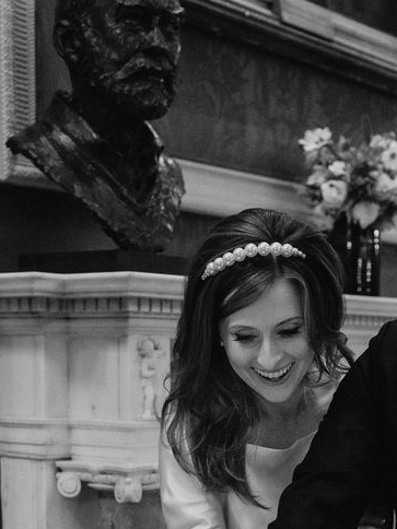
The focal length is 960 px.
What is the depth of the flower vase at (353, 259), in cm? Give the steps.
Opposite edges: (346, 216), (346, 293)
Actual size ~ 27.1 cm
Size in pixels = 293 - 216 = 77 px
Distance from the camera = focal length * actual size / size in pixels = 960 * 27.1 / 77 = 337.9 cm
